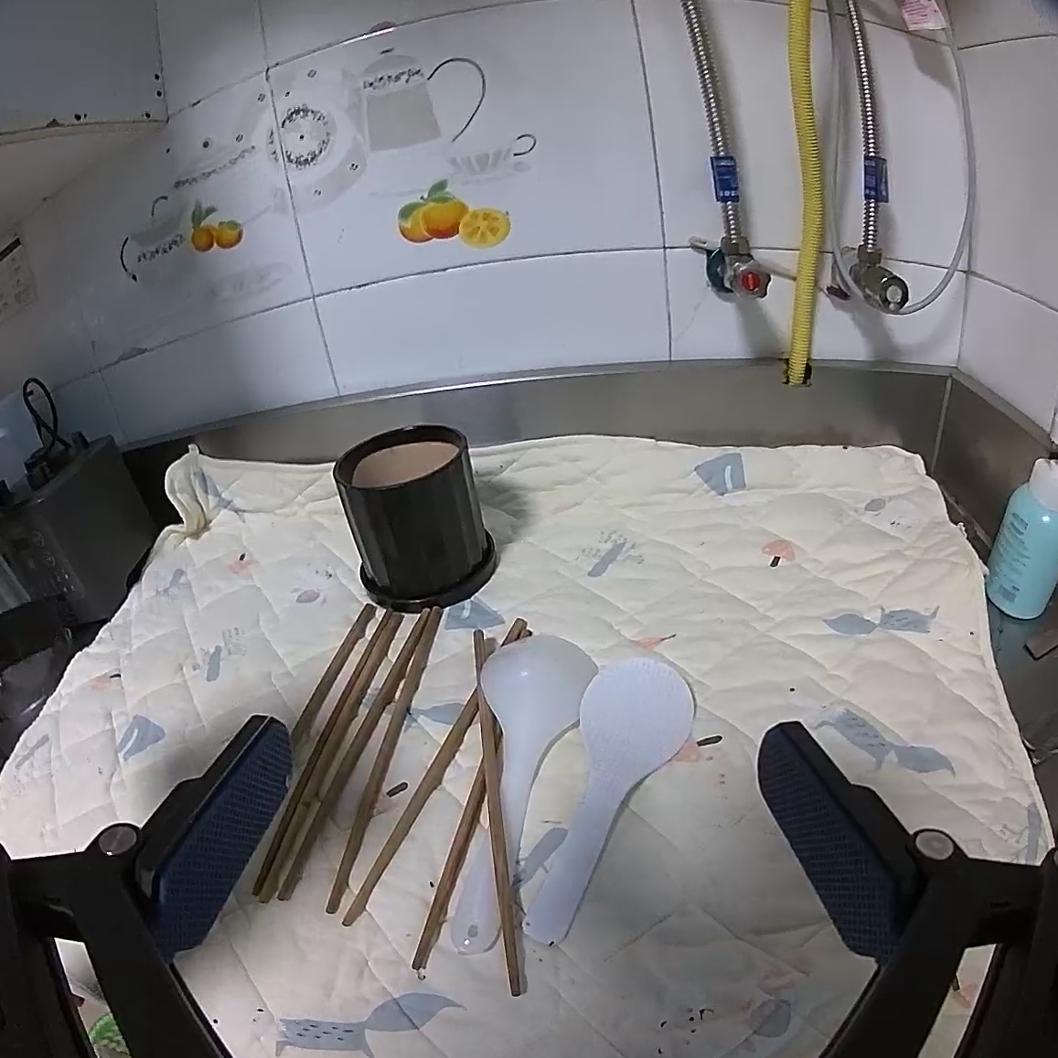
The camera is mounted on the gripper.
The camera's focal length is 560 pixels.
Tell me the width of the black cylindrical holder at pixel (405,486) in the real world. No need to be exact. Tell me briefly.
The black cylindrical holder at pixel (405,486): about 0.09 m.
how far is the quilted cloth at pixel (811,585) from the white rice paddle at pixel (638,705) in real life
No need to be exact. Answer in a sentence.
That's roughly 0.17 m.
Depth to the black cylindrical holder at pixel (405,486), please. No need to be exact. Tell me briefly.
0.37 m or so.
